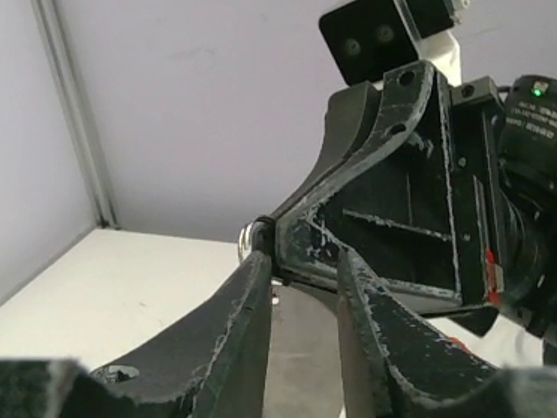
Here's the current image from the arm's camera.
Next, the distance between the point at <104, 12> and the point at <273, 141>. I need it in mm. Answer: 314 millimeters
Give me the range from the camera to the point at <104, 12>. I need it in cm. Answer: 86.7 centimeters
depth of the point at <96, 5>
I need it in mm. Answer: 864 millimeters
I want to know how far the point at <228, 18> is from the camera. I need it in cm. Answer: 79.4 centimeters
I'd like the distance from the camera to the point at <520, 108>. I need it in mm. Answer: 296 millimeters
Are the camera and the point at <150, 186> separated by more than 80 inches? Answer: No
